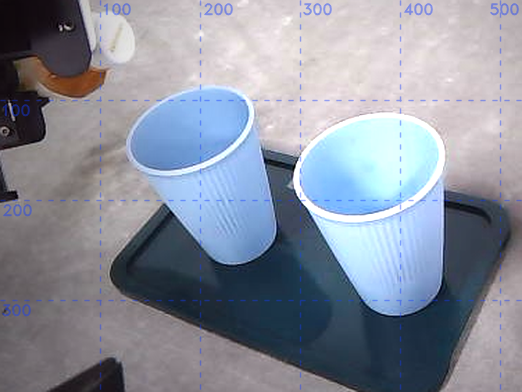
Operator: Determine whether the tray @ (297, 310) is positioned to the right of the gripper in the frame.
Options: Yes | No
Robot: No
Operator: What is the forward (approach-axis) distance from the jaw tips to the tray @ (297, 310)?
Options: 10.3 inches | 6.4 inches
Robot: 10.3 inches
